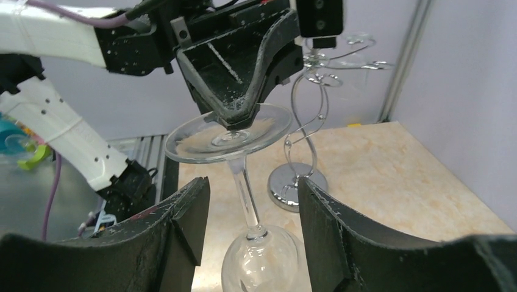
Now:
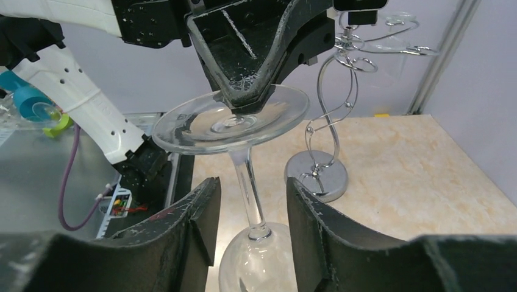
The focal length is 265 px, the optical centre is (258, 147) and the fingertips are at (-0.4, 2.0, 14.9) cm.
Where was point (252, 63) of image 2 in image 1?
[239, 87]
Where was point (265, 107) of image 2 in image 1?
[254, 123]
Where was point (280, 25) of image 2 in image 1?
[259, 54]
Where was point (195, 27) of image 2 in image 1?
[185, 58]
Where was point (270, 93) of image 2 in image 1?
[256, 111]
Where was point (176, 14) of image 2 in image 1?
[158, 45]
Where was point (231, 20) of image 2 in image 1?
[217, 51]
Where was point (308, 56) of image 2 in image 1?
[282, 78]
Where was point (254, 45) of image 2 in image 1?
[239, 72]
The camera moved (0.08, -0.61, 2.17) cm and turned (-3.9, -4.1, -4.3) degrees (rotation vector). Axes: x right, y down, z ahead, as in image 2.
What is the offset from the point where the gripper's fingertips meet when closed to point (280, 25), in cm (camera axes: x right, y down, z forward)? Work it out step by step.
Same point in image 1: (259, 54)
Lens distortion: small
With the camera's turn undone = (259, 54) rotated by (3.9, 4.1, 4.3) degrees = (286, 34)
Parallax in y = 34 - 25 = 9 px, too small to triangulate
Estimated depth ≈ 15.0 cm
Right of the camera = (x - centre x) * depth / focal length = (280 - 258) * 15.0 / 265 = 1.2 cm
Down from the camera = (y - centre y) * depth / focal length = (25 - 147) * 15.0 / 265 = -6.9 cm
From the fingertips = (right, down, depth) - fingertips = (1.2, -6.9, 15.0) - (-0.4, 2.0, 14.9) = (1.6, -8.9, 0.1) cm
Is that point where the fingertips would close? no
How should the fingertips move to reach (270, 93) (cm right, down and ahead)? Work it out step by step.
Same point in image 1: (256, 111)
Lens distortion: small
With the camera's turn undone = (256, 111) rotated by (3.9, 4.1, 4.3) degrees = (278, 93)
Parallax in x = 278 - 270 = 8 px, too small to triangulate
Estimated depth ≈ 13.7 cm
Right of the camera = (x - centre x) * depth / focal length = (270 - 258) * 13.7 / 265 = 0.6 cm
Down from the camera = (y - centre y) * depth / focal length = (93 - 147) * 13.7 / 265 = -2.8 cm
From the fingertips = (right, down, depth) - fingertips = (0.6, -2.8, 13.7) - (-0.4, 2.0, 14.9) = (1.0, -4.8, -1.2) cm
Is that point where the fingertips would close? no
